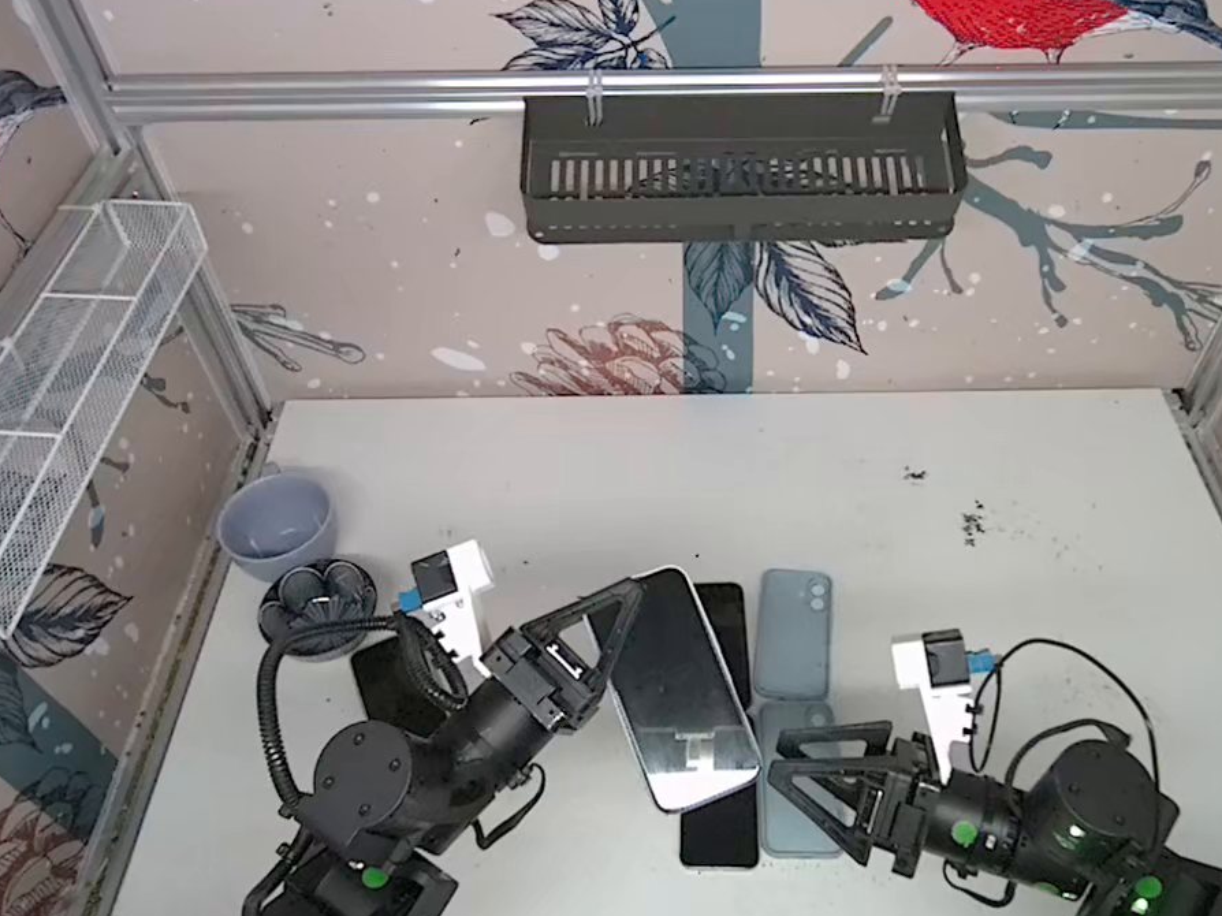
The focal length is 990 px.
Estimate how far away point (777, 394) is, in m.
1.28
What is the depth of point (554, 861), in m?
0.88
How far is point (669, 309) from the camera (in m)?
1.20
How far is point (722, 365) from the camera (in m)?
1.26
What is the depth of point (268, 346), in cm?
123.0
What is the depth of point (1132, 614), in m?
1.05
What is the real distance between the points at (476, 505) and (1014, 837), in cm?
72.0
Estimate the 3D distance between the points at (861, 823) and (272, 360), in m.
0.95
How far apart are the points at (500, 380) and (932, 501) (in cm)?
56.0
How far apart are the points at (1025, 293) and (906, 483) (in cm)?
26.9
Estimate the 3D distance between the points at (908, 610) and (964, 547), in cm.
11.8
